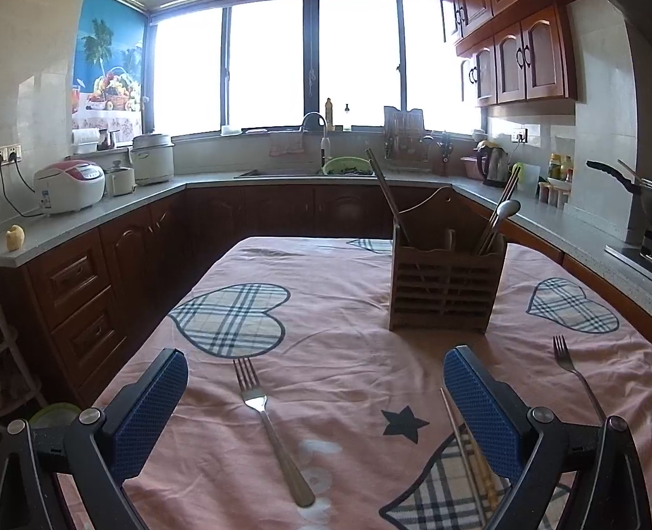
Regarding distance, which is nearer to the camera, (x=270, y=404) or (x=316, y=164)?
(x=270, y=404)

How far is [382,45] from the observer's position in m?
1.933

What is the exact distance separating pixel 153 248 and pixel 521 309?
58.49 inches

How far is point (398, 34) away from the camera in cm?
188.2

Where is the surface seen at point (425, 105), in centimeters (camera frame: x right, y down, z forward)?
(76.5, -120.8, 209.4)

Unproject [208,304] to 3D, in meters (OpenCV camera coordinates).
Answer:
(-0.196, 0.066, 0.500)

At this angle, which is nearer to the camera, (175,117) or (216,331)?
(216,331)

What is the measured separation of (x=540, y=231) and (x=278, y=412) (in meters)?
0.929

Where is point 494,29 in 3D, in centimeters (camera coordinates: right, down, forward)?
(97.9, -133.1, 122.0)

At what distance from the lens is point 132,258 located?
46.77 inches

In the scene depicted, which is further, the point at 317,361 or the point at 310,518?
the point at 317,361

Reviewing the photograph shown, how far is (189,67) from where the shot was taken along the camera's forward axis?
76.54 inches

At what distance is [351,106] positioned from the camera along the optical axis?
2.128m

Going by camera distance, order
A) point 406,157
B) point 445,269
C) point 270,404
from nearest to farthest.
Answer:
point 270,404
point 445,269
point 406,157

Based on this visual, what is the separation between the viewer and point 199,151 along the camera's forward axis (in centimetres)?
210.8

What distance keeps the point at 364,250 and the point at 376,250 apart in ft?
0.099

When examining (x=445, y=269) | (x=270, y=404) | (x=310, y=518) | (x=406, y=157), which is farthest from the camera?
(x=406, y=157)

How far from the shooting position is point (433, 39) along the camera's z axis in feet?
6.158

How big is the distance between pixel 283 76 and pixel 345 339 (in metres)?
2.235

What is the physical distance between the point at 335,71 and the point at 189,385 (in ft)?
7.664

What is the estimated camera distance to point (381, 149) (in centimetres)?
207.6

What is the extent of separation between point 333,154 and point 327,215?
0.640 metres

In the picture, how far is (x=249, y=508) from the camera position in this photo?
0.635ft
